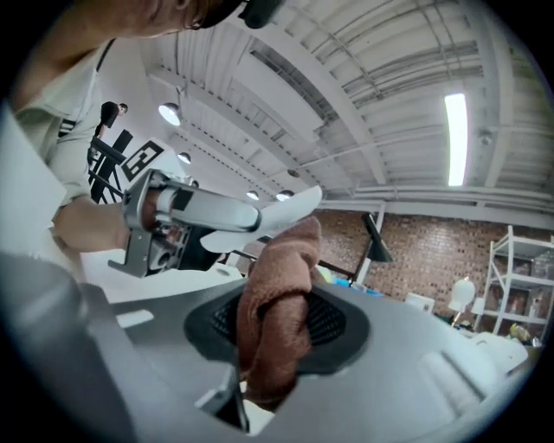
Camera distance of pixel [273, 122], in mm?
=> The depth of pixel [273, 122] is 2308mm.
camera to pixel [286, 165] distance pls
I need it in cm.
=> From the viewpoint of this photo, pixel [286, 165] is 309cm away.
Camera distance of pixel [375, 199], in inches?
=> In this image, the depth of pixel [375, 199] is roughly 97in.
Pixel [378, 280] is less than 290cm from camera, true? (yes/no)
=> Yes.
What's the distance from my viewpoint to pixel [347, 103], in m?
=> The depth of pixel [347, 103] is 1.23m.
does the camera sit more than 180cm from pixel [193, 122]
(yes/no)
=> Yes.
